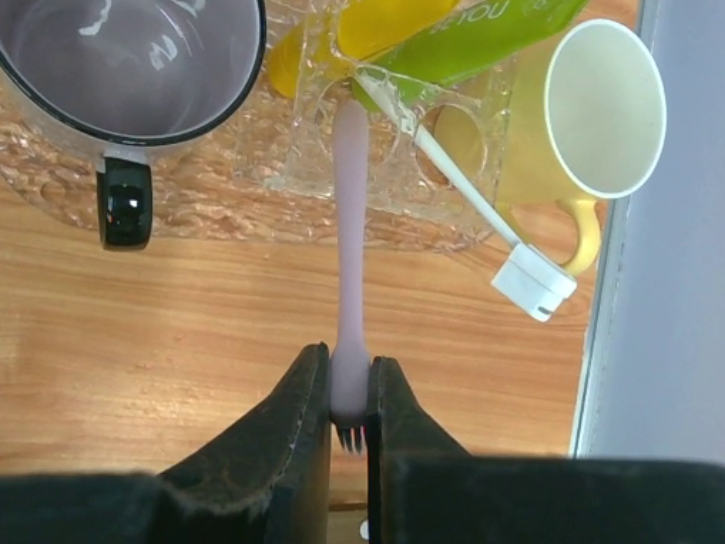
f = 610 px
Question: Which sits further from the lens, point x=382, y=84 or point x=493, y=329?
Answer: point x=493, y=329

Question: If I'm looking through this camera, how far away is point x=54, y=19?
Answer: ~0.260m

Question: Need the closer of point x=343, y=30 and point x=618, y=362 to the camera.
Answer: point x=343, y=30

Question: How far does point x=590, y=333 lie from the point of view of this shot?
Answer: ~0.481m

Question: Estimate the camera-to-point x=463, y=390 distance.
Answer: ~0.376m

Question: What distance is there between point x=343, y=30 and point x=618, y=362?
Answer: ~0.375m

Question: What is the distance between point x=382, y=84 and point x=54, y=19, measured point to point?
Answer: ~0.141m

